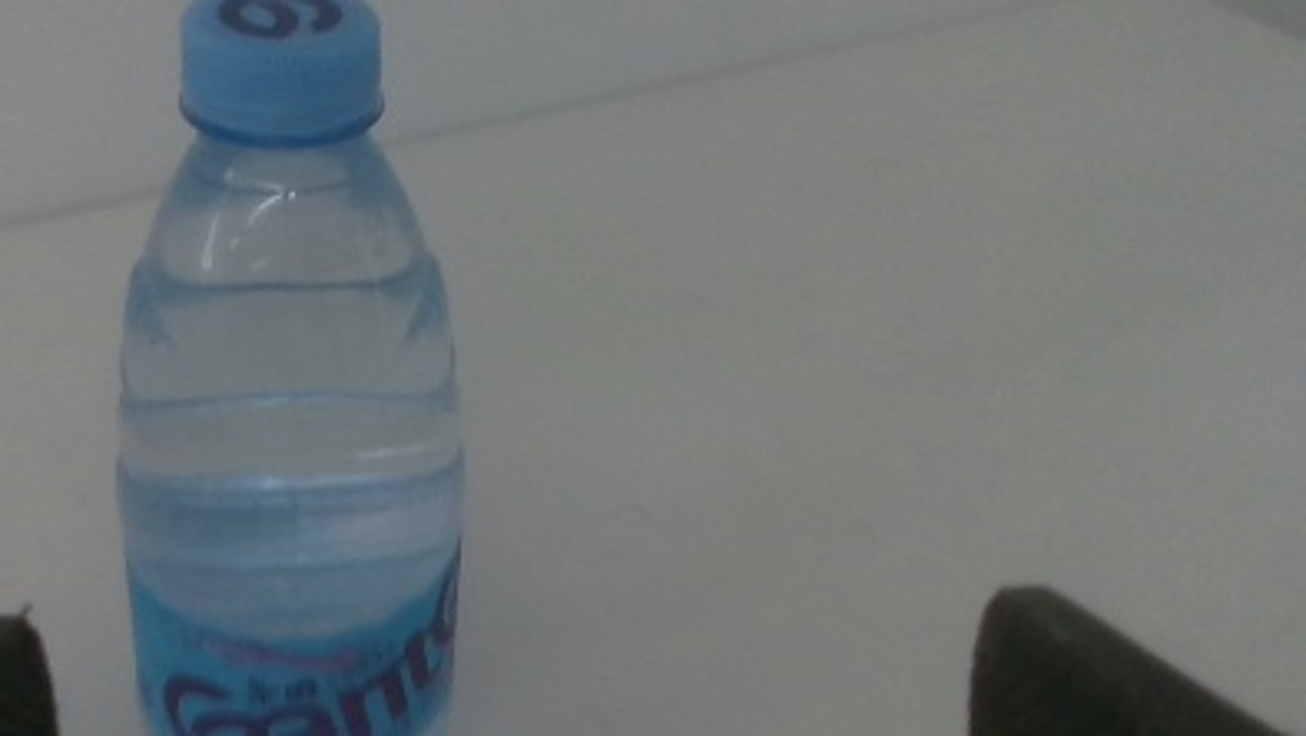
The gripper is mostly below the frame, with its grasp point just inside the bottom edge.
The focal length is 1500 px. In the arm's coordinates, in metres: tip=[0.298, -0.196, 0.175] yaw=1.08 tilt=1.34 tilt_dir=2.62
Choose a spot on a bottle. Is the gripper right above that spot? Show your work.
Bottle: at (293, 459)
Where the gripper would land: below the image
Error right in the image ≈ -0.024 m
Error up in the image ≈ 0.120 m
Image right, in the arm's axes = (cos(yaw), sin(yaw)) = (cos(1.08), sin(1.08)) = (0.471, 0.882)
Image up, in the arm's axes = (-sin(yaw), cos(yaw)) = (-0.882, 0.471)
Move = error right × image right + error up × image up = -0.024 × (0.471, 0.882) + 0.120 × (-0.882, 0.471) = (-0.117, 0.035) m
Target = tip + move = (0.298, -0.196) + (-0.117, 0.035) = (0.181, -0.161) m
Length of the move = √((-0.117)² + 0.035²) = 0.122 m
Lined up (within 0.02 m)? 0.122 ≥ 0.02, so no
